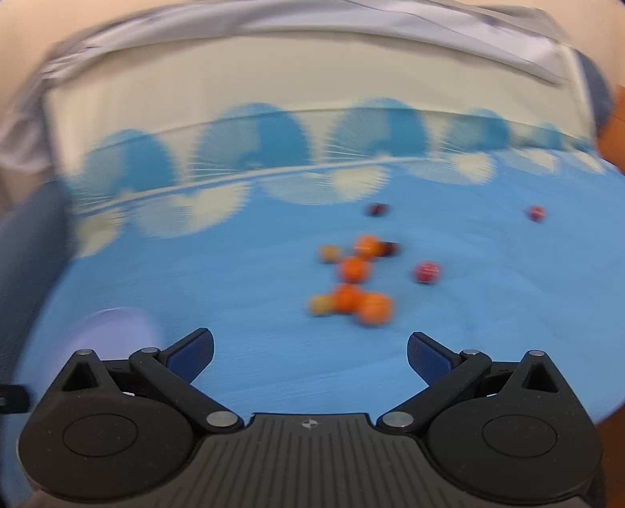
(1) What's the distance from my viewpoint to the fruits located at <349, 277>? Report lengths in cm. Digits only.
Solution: 40.5
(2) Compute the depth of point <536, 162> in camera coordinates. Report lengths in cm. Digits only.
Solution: 72.1
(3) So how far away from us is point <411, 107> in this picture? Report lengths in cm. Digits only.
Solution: 62.9
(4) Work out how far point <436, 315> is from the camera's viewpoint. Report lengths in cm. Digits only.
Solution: 35.8
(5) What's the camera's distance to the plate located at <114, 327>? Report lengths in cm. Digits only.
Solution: 34.6
